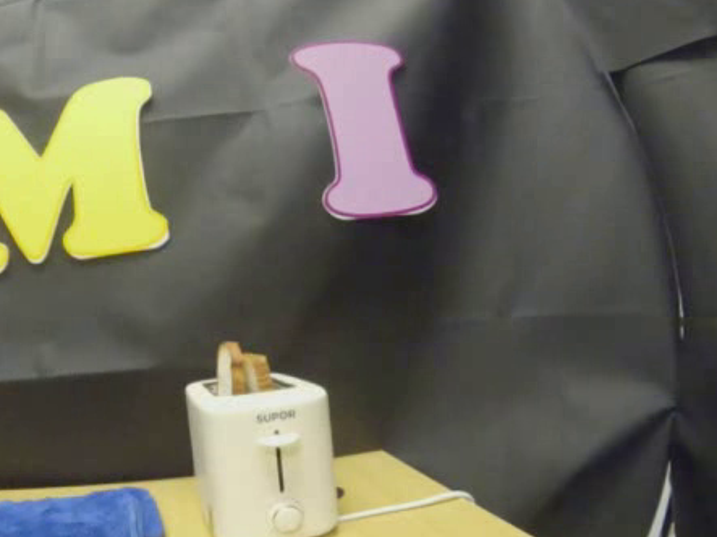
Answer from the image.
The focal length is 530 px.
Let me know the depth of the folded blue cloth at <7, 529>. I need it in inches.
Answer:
16.6
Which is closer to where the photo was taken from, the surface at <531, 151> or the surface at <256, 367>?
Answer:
surface at <256, 367>
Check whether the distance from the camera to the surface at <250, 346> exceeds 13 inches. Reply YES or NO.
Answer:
YES
